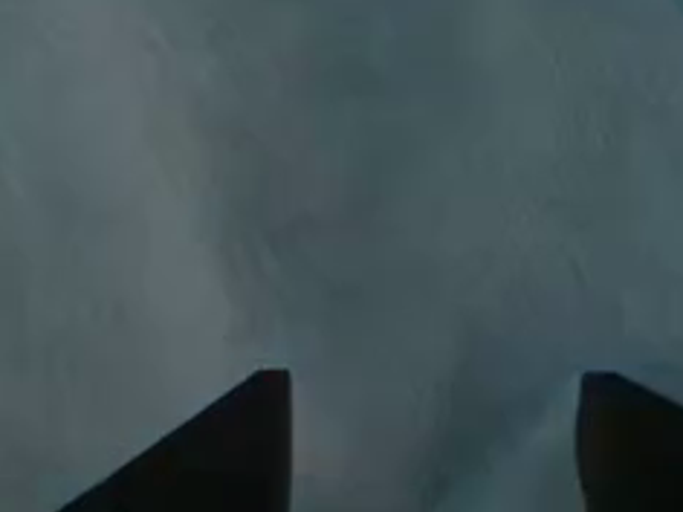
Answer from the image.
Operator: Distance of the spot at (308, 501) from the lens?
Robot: 0.139 m
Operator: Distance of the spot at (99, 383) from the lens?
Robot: 0.145 m
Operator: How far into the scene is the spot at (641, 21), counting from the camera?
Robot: 0.134 m
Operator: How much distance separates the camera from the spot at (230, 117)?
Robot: 0.139 m
